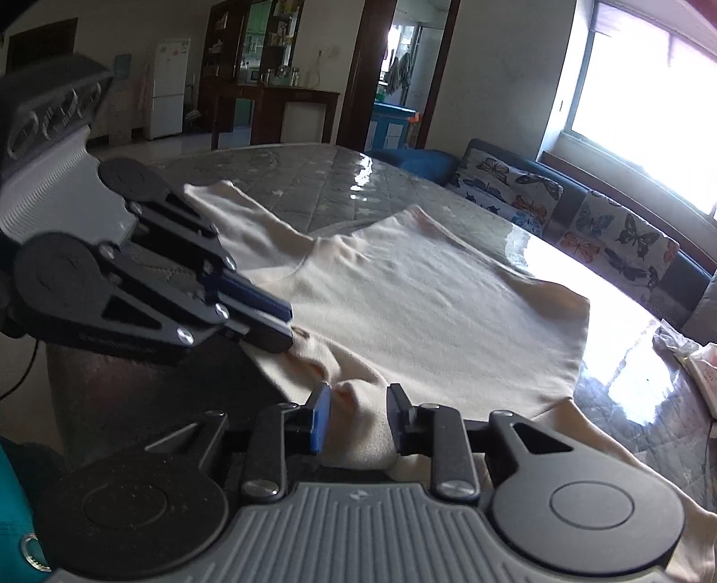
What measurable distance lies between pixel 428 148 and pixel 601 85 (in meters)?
1.635

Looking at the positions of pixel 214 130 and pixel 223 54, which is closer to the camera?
pixel 214 130

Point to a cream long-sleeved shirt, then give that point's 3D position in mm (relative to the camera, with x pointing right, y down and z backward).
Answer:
(426, 305), at (63, -4, -303)

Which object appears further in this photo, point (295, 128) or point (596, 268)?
point (295, 128)

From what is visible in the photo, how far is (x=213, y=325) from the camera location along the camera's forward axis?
145 millimetres

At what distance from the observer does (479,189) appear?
65.93 inches

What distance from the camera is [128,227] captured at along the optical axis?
0.132 meters

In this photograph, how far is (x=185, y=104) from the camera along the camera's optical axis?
3.675 m

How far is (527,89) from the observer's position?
5.020 feet

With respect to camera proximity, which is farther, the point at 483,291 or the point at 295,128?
the point at 295,128

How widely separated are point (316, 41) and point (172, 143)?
7.197 ft

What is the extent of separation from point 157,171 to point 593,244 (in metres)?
1.841

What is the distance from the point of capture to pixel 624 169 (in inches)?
66.70

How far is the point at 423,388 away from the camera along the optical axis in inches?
8.66

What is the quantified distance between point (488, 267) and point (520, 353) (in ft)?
0.506

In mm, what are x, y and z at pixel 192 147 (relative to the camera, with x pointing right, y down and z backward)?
(-1902, -1853, -3157)

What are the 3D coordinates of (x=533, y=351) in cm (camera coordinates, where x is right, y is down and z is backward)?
(16.4, 3.9, -27.8)

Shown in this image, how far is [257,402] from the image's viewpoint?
188 mm
